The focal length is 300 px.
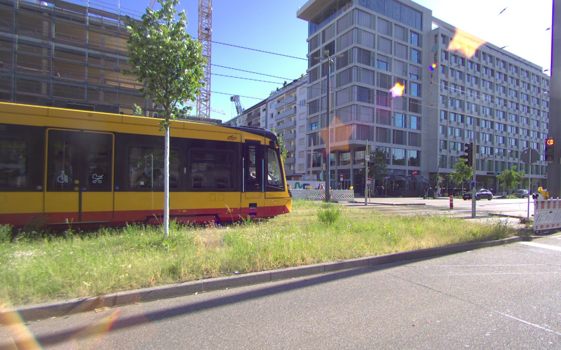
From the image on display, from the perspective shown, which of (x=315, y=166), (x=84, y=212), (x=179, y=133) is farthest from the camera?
(x=315, y=166)

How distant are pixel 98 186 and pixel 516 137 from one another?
9039 cm

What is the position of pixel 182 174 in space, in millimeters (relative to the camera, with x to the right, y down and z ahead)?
(-3066, -21, 9588)

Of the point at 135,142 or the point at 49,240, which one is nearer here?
the point at 49,240

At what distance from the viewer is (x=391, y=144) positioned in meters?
54.4

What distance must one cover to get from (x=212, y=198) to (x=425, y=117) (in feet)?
195

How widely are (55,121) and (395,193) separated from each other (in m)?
45.8

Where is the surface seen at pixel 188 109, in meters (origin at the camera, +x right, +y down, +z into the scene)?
(-2.14, -1.47, 7.18)

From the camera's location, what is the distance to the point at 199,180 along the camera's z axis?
10175mm

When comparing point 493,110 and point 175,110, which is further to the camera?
point 493,110

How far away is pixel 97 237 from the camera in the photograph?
25.2 feet

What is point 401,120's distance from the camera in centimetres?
5667

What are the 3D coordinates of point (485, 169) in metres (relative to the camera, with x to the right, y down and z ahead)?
(44.98, -1.07, 65.86)

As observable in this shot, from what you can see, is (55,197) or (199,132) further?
(199,132)

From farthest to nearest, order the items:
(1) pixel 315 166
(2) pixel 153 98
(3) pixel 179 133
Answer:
1. (1) pixel 315 166
2. (3) pixel 179 133
3. (2) pixel 153 98

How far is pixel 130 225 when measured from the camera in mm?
8311

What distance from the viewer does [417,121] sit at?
58.5 m

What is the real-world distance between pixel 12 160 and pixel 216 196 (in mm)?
5272

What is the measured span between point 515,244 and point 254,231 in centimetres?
666

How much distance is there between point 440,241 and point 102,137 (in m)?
9.12

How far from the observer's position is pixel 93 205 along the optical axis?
8.34 metres

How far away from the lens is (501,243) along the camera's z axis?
298 inches

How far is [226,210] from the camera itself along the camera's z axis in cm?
1004
